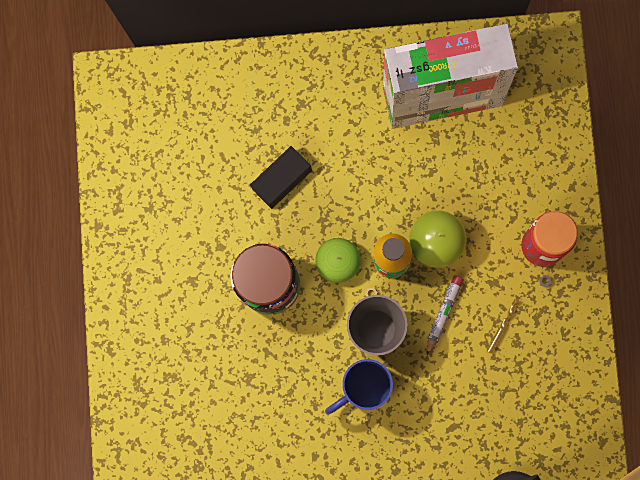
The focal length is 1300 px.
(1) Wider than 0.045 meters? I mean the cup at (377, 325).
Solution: yes
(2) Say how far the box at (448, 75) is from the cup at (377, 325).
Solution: They're about 0.39 meters apart.
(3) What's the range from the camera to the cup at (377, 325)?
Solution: Its depth is about 1.89 meters.
